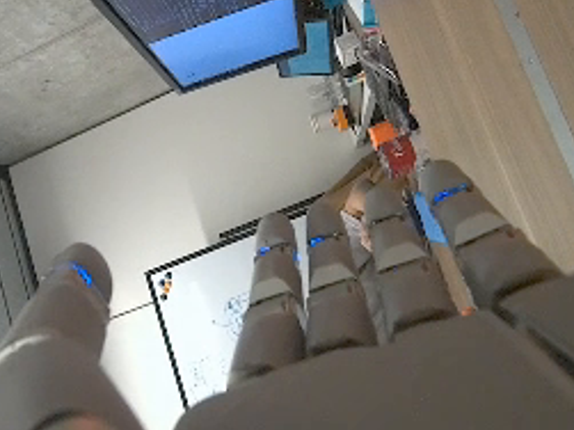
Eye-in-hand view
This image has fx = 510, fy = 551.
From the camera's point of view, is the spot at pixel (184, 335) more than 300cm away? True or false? False.
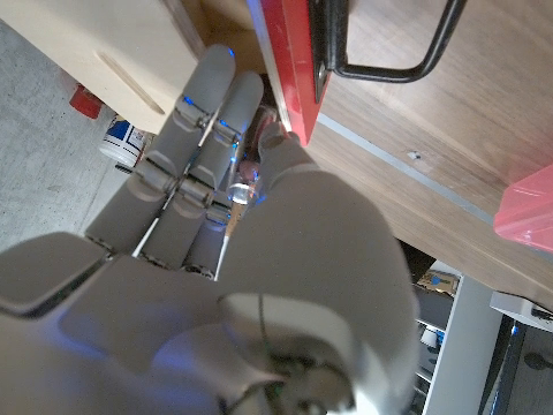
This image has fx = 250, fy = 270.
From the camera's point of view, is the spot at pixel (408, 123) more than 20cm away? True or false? True.
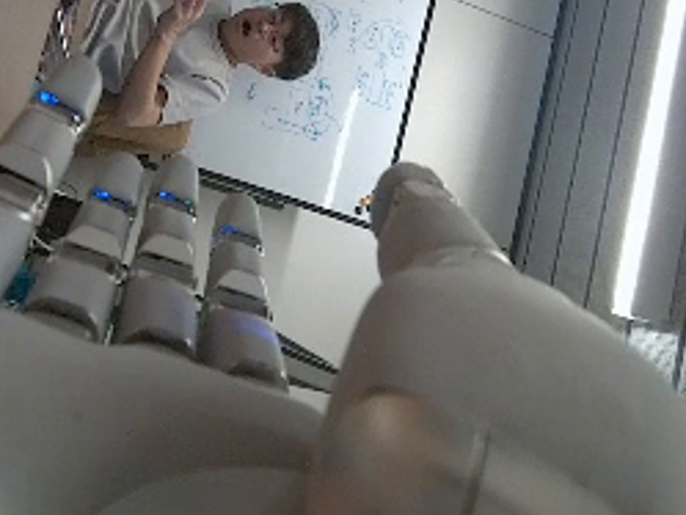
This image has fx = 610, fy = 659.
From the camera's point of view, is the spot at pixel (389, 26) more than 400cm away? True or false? False.
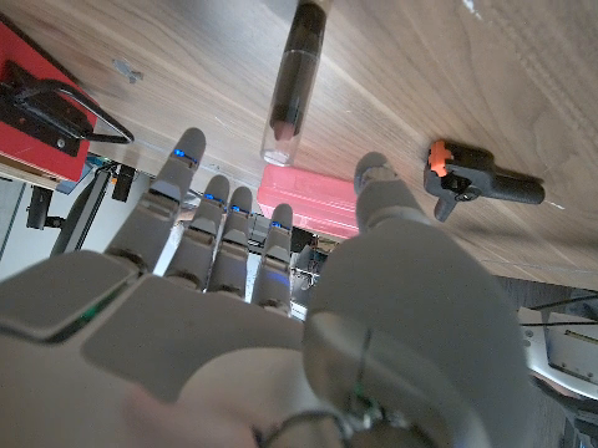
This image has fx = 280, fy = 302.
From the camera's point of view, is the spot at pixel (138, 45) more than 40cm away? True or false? False.
